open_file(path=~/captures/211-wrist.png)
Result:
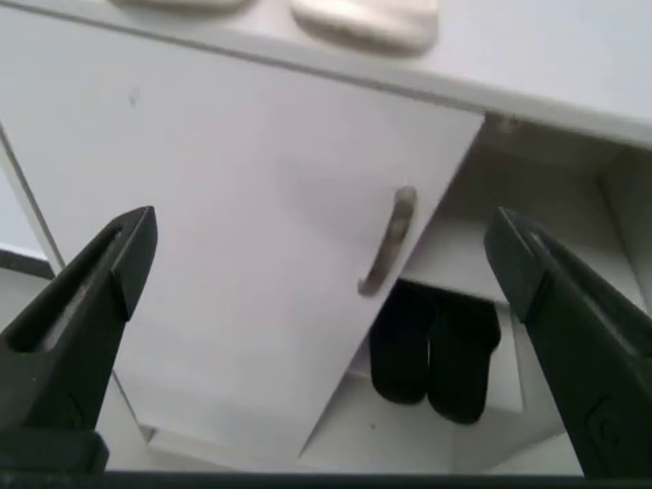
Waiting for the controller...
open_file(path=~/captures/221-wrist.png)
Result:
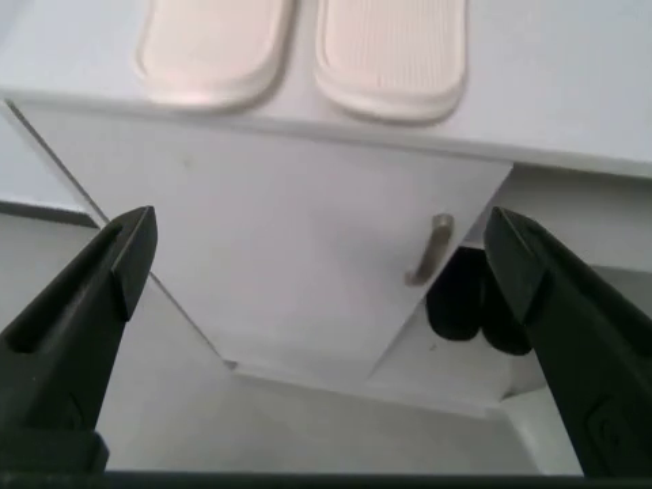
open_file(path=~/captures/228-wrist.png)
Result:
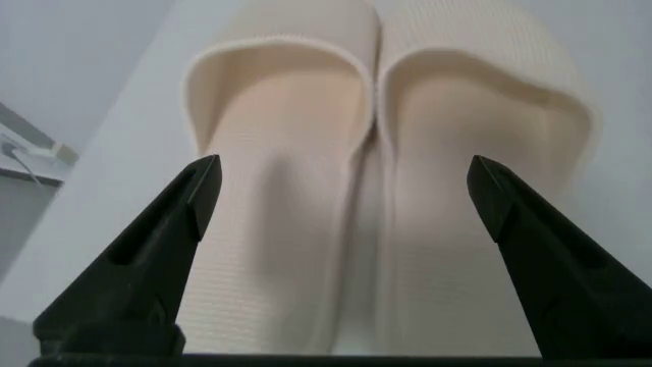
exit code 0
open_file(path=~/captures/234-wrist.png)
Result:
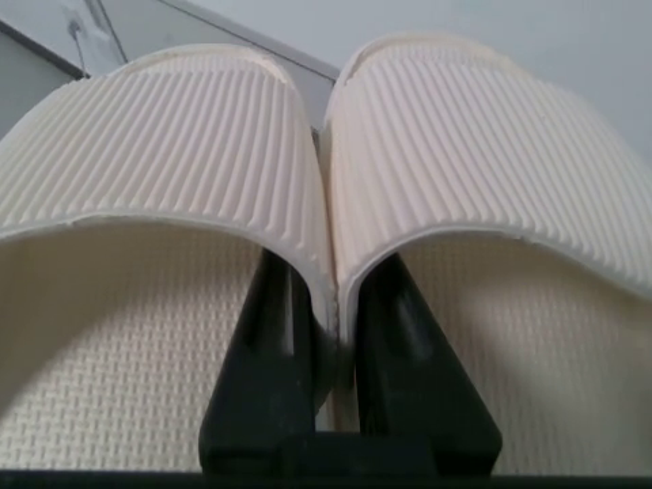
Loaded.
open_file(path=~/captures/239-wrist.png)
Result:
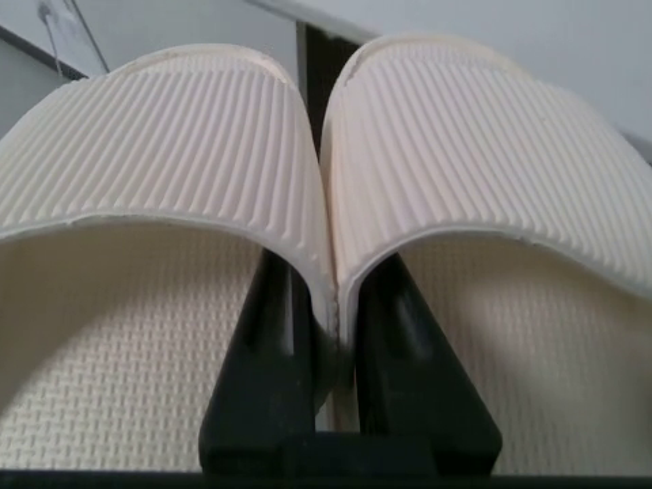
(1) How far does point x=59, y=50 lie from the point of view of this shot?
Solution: Measured from the camera, point x=59, y=50 is 53.2 inches away.
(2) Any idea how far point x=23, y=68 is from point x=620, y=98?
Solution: Between point x=23, y=68 and point x=620, y=98, the distance is 72.6 inches.
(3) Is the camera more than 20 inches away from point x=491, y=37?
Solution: No.
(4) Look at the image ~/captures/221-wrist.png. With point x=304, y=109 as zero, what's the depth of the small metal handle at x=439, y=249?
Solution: Along the depth axis, the small metal handle at x=439, y=249 lies beyond point x=304, y=109 by 3.6 inches.
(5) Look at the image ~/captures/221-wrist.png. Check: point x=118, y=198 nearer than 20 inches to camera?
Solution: Yes.
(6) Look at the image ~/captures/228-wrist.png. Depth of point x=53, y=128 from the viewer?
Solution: The camera is separated from point x=53, y=128 by 30.7 inches.
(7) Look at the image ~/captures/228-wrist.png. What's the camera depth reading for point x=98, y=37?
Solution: Point x=98, y=37 has a depth from the camera of 18.1 inches.
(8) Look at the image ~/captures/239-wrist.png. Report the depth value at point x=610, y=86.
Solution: The camera is separated from point x=610, y=86 by 9.9 inches.
